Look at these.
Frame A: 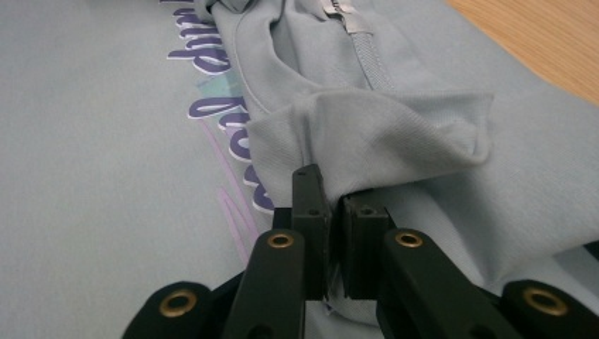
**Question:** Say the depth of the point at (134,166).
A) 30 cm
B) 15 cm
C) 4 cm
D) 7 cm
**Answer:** B) 15 cm

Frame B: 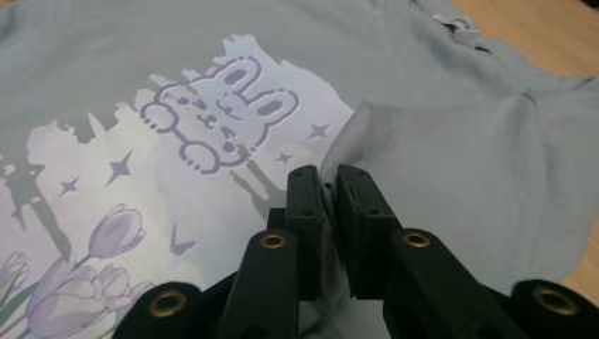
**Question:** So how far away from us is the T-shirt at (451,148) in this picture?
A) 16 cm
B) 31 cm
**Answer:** A) 16 cm

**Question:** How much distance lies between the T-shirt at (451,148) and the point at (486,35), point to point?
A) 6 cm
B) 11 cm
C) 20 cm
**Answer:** B) 11 cm

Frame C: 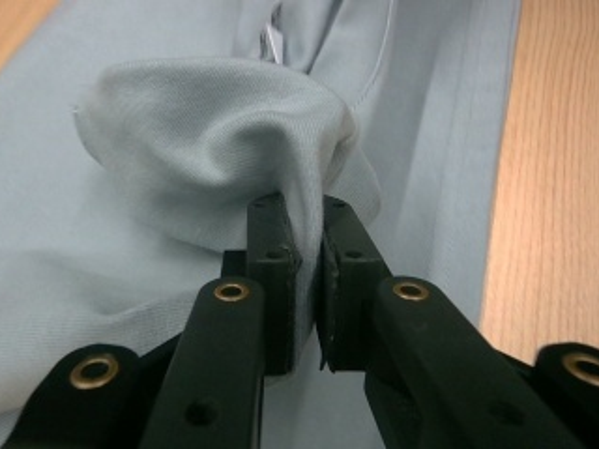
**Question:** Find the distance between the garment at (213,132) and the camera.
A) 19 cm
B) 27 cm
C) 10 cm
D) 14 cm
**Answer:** C) 10 cm

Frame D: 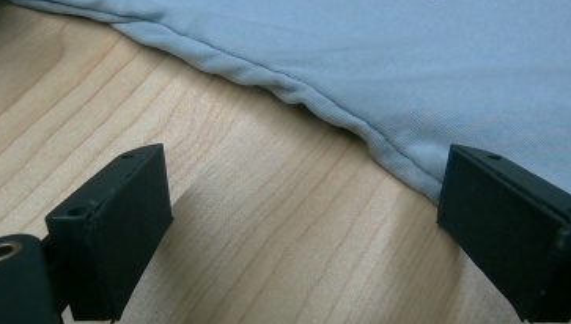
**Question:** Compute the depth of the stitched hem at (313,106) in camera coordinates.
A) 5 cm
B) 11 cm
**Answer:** B) 11 cm

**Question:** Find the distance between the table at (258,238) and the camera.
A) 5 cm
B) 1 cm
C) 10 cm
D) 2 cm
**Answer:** C) 10 cm

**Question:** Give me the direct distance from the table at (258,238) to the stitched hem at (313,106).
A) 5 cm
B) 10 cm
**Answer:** A) 5 cm

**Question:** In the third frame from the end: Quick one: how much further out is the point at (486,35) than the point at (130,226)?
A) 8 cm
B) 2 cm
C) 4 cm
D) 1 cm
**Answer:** A) 8 cm

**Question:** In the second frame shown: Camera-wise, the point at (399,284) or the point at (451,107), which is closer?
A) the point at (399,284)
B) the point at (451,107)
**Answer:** A) the point at (399,284)

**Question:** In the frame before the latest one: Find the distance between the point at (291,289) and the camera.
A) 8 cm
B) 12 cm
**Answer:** A) 8 cm

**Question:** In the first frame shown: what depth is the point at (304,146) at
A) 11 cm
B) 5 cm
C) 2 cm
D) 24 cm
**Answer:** A) 11 cm

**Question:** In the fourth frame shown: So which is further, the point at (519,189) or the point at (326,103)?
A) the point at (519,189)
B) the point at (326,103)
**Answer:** B) the point at (326,103)

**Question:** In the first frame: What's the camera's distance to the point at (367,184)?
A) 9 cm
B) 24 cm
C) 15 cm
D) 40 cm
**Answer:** A) 9 cm

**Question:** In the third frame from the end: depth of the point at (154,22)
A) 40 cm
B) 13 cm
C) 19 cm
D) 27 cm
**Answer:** C) 19 cm

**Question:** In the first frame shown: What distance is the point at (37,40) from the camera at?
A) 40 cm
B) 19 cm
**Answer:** B) 19 cm

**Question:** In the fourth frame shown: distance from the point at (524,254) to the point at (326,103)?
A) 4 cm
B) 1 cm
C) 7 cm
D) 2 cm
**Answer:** C) 7 cm

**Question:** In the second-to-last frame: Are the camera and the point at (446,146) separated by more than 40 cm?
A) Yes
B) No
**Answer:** B) No

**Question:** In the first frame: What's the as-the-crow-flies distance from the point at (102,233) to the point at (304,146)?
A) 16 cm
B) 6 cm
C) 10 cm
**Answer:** C) 10 cm

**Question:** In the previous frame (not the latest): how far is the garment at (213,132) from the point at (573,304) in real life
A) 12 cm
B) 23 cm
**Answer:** A) 12 cm

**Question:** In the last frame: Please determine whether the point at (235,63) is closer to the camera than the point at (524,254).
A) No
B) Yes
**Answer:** A) No

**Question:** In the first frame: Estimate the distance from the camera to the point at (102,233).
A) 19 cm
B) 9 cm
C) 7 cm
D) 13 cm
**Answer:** D) 13 cm

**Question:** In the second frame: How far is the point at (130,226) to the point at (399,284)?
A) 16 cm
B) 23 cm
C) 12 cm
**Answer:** C) 12 cm

